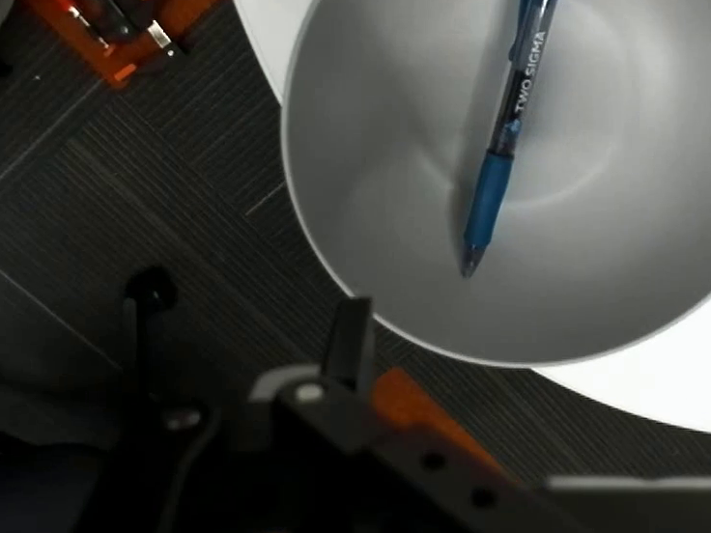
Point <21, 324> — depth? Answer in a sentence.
It's roughly 118.7 cm from the lens.
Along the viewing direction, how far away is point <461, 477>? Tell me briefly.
Roughly 8.8 cm.
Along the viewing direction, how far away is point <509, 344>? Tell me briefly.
26.8 cm from the camera.
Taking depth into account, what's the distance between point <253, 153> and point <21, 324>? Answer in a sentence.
They're about 47.8 cm apart.
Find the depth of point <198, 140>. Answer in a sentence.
The depth is 104.3 cm.
